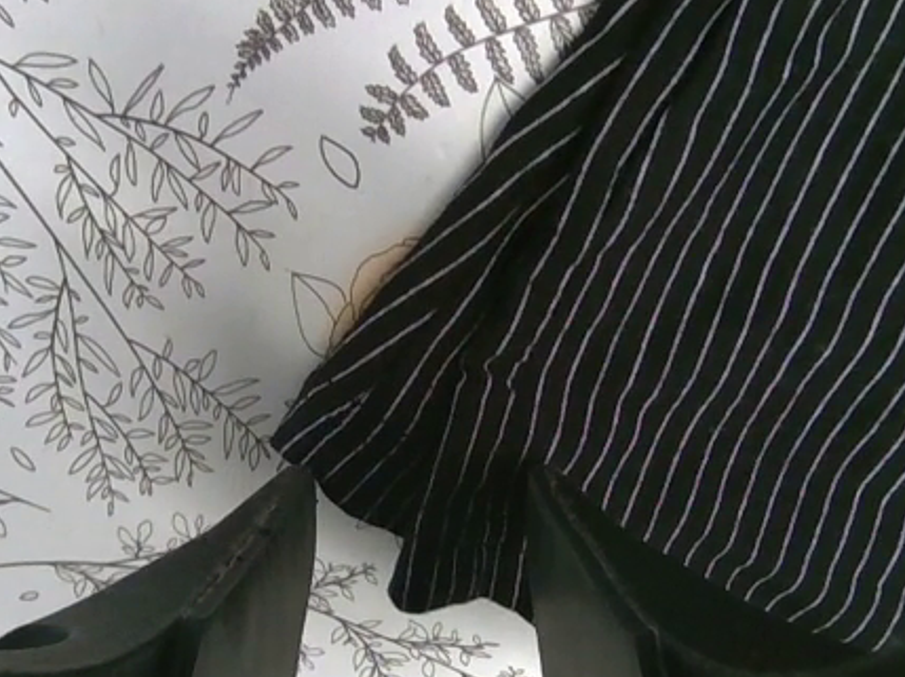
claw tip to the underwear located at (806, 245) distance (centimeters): 7.6
